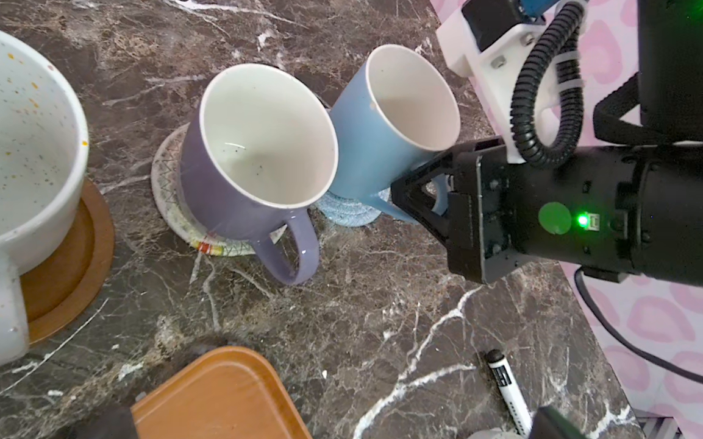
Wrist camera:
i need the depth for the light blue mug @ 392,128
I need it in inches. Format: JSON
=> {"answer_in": 10}
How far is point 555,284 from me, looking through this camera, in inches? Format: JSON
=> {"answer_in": 20}
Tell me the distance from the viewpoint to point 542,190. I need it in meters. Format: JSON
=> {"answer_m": 0.20}
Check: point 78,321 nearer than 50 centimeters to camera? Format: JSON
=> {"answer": true}
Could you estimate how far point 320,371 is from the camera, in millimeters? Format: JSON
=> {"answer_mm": 304}
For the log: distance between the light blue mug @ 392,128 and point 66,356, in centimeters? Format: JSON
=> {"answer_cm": 23}
